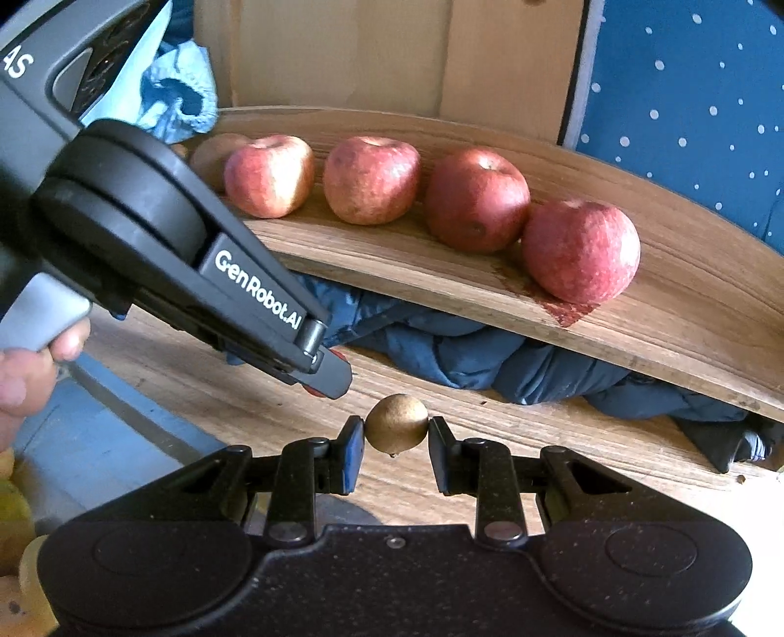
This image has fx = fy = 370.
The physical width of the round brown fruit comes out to 2.6 cm.
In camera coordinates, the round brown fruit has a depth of 13.8 cm.
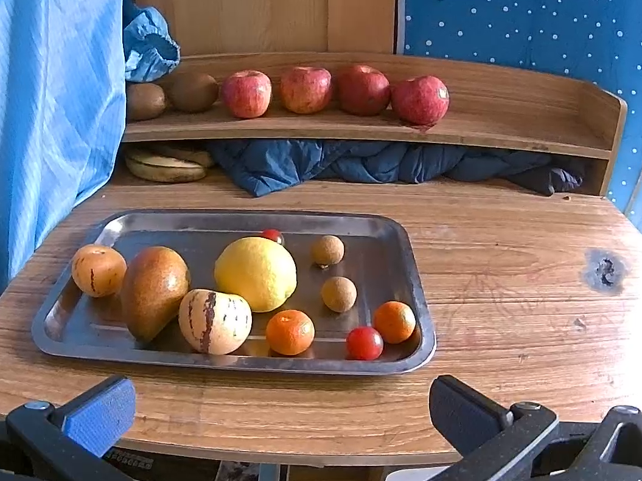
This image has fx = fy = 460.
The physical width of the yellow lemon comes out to 6.1 cm.
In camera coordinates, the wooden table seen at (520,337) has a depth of 31.6 cm.
